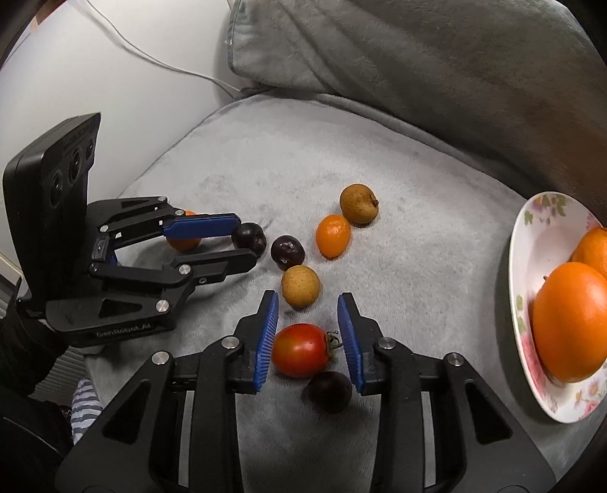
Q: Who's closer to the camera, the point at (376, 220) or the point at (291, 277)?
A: the point at (291, 277)
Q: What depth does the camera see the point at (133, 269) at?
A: 0.107 m
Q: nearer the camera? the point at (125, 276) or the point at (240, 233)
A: the point at (125, 276)
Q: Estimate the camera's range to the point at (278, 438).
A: 0.099 m
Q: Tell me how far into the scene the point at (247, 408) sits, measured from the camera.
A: 0.112 m
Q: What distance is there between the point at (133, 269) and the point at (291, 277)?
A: 0.095 m
